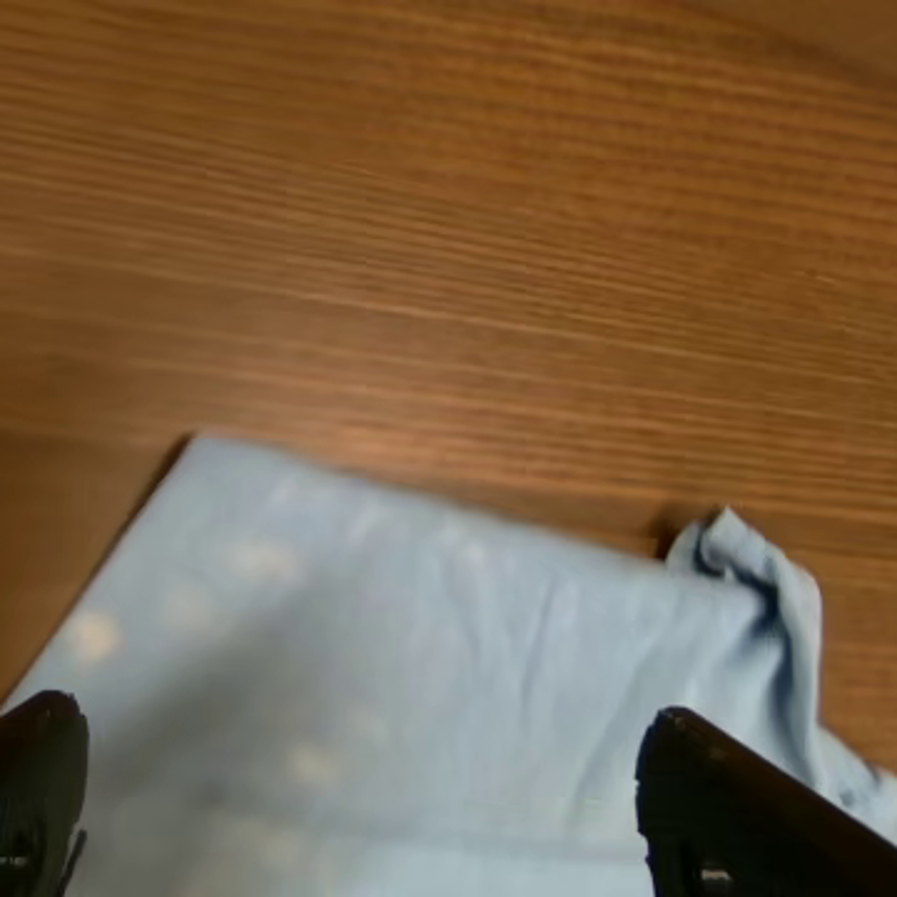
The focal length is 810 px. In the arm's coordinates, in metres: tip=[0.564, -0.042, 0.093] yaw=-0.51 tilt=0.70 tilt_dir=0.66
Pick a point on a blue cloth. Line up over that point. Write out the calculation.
Blue cloth: at (370, 669)
Spot straight below the gripper: (228, 665)
Gap right in the picture: about 0.034 m
Gap up in the picture: about -0.002 m
Picture right, in the arm's axes = (cos(yaw), sin(yaw)) = (cos(-0.51), sin(-0.51)) = (0.873, -0.488)
Picture up, in the arm's axes = (-sin(yaw), cos(yaw)) = (0.488, 0.873)
Move = gap right * picture right + gap up * picture up = 0.034 * (0.873, -0.488) + (-0.002) * (0.488, 0.873) = (0.029, -0.018) m
Target = tip + move = (0.564, -0.042) + (0.029, -0.018) = (0.593, -0.060) m
Length of the move = sqrt(0.029^2 + (-0.018)^2) = 0.034 m
Lined up already (within 0.02 m)? 0.034 >= 0.02, so no
